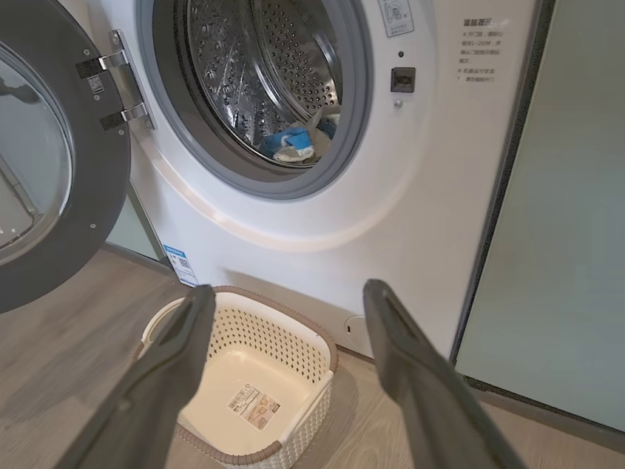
Question: Work out how far the point at column 455, row 49 is from the camera's viewpoint. Report lengths in centimeters. Round it. Don't use digits.
Answer: Twenty-nine centimetres.

Question: The point at column 358, row 37 — depth? Report lengths in centimeters. Round it. Don't use digits.
Answer: Thirty-three centimetres.

Question: does the point at column 49, row 381 exceed 28 centimetres in distance from the camera
(Y/N)
Answer: Y.

Question: From where this photo was taken, how far away is the point at column 389, row 197? Report lengths in centimeters. Round it. Don't use digits.
Answer: Forty-one centimetres.

Question: what is distance of the point at column 381, row 50 to the camera
Report lengths in centimeters. Round it. Don't use digits.
Answer: Thirty-three centimetres.

Question: Please tell me the depth of the point at column 103, row 202 as seen from the camera. Report lengths in centimeters. Round it. Don't use digits.
Answer: Fifty-two centimetres.

